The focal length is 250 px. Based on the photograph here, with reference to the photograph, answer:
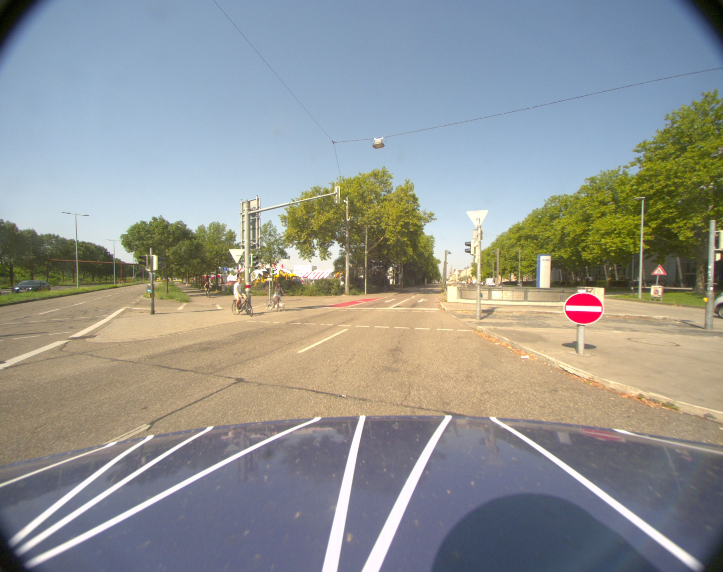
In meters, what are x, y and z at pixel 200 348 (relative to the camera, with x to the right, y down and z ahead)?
(-4.41, 1.61, 6.89)

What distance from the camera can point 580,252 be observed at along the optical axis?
119ft

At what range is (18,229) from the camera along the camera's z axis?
4251 cm

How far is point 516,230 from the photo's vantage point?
2561 inches

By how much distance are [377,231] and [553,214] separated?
3473 cm

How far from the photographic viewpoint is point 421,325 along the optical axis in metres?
10.1

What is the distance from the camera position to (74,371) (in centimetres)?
509

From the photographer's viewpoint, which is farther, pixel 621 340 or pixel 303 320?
pixel 303 320

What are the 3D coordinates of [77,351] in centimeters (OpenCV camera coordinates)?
(-745, 162, 663)

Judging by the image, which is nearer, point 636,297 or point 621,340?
point 621,340

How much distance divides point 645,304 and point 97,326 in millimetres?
33488

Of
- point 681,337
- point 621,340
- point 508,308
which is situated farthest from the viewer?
point 508,308

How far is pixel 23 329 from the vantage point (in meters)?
9.65

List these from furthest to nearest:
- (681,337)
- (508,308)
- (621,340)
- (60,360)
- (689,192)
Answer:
(689,192) → (508,308) → (681,337) → (621,340) → (60,360)

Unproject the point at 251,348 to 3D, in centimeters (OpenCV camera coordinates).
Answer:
(-295, 159, 673)

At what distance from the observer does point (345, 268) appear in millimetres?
32405

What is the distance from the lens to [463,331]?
874 centimetres

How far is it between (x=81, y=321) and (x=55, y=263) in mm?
77292

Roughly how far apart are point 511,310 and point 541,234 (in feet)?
142

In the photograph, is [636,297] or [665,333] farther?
[636,297]

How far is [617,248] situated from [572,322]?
29.0m

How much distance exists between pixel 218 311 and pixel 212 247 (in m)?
19.5

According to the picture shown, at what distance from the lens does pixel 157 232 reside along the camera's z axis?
25420 millimetres
